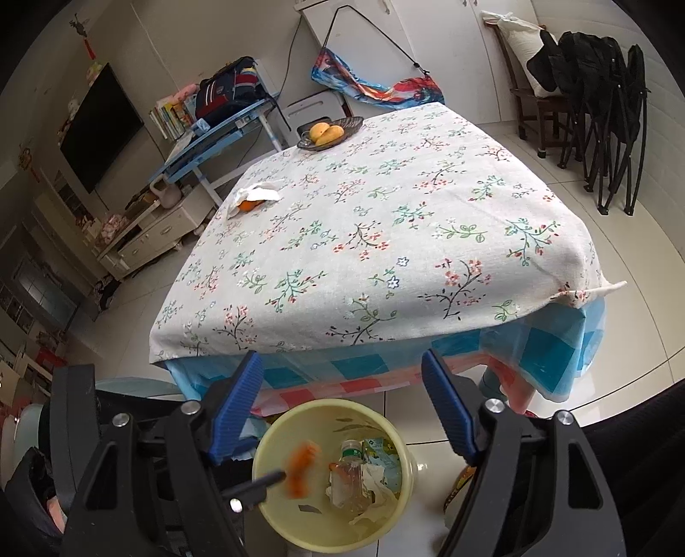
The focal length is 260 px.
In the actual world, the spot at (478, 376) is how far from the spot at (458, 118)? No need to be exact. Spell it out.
Fifty-one centimetres
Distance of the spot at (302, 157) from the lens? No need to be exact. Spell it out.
Forty-eight centimetres
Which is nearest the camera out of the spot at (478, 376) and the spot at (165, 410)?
The spot at (165, 410)
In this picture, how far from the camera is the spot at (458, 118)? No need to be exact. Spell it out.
Thirty-five centimetres
